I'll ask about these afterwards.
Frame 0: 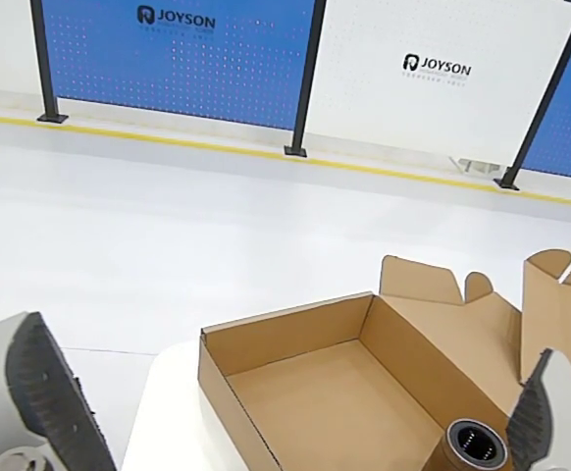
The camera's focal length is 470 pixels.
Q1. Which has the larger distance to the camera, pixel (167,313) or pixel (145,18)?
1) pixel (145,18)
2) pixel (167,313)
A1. 1

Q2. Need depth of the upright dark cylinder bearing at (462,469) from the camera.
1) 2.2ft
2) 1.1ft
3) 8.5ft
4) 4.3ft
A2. 2

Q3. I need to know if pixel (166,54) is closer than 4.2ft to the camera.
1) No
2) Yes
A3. 1

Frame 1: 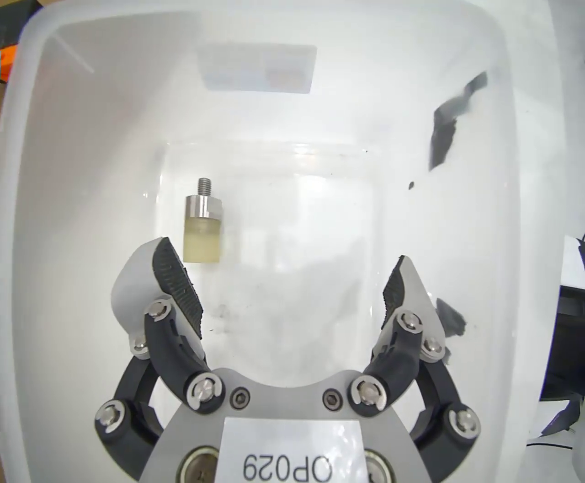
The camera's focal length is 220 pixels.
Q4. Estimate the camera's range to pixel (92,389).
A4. 0.5ft

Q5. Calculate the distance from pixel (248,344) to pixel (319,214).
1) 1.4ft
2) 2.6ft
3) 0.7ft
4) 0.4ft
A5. 4

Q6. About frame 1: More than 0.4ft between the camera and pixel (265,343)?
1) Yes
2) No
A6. 1

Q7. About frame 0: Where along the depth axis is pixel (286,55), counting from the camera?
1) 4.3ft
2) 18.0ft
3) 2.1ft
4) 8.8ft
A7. 4

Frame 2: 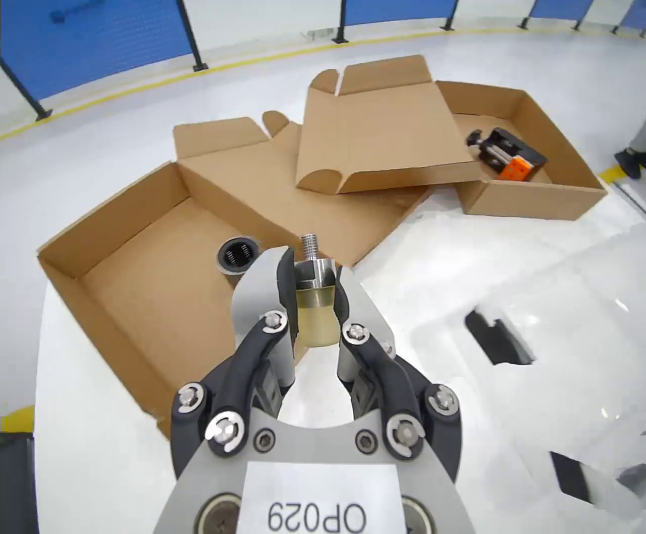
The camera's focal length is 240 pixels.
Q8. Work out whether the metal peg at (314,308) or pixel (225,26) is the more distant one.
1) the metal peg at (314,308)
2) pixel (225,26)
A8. 2

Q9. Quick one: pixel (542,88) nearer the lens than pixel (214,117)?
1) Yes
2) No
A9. 2

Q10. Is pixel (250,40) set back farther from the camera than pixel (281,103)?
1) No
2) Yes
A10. 2

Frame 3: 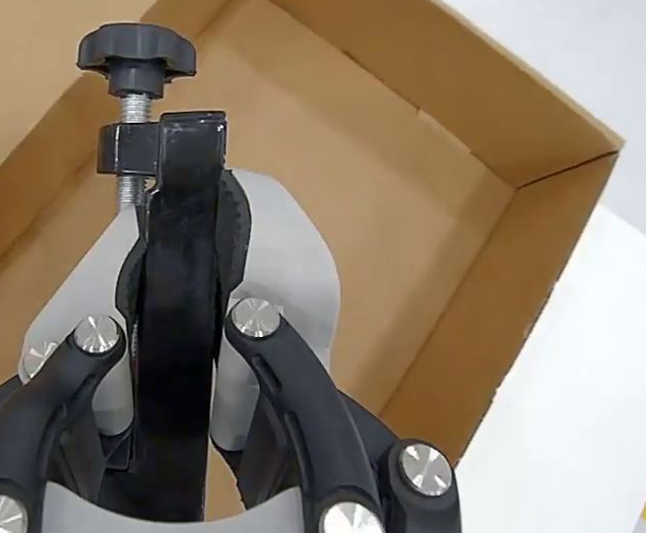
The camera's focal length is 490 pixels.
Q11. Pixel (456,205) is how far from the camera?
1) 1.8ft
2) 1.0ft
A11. 2

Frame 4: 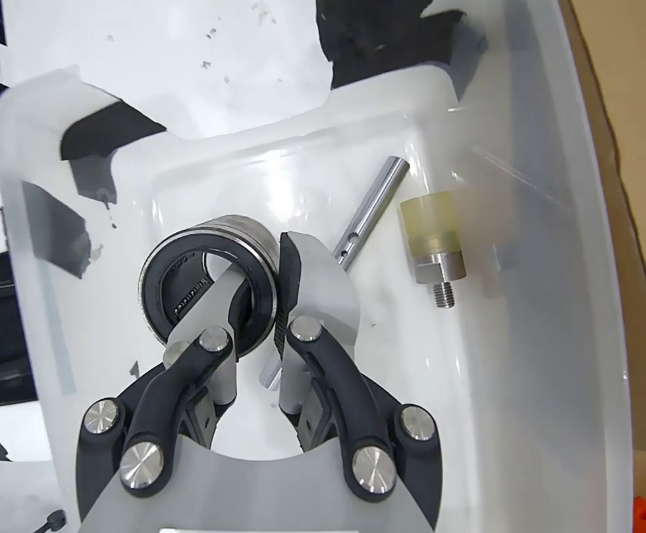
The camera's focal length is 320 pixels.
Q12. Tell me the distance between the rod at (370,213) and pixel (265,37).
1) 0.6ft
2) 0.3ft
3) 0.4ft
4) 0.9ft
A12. 3

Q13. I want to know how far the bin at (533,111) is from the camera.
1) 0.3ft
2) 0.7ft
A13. 1

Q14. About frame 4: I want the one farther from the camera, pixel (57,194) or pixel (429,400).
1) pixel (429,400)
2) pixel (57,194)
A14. 1

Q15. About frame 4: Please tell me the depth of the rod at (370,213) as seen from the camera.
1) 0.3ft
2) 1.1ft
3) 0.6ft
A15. 3

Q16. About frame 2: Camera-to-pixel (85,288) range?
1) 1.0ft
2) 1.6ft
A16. 1

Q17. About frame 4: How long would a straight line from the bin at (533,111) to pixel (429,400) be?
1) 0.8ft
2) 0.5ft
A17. 2

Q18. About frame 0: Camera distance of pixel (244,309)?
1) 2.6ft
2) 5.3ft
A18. 2

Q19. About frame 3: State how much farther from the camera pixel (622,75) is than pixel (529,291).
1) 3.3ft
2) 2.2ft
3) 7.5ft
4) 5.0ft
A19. 1

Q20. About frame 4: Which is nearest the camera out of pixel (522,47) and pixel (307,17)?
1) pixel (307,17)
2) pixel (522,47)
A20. 2

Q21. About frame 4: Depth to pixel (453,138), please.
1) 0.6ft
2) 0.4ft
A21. 1

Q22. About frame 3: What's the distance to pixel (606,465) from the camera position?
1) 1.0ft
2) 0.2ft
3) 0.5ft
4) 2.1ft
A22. 1

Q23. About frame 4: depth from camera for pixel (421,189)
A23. 0.6ft

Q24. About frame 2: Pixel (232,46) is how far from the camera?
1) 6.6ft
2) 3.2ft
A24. 1

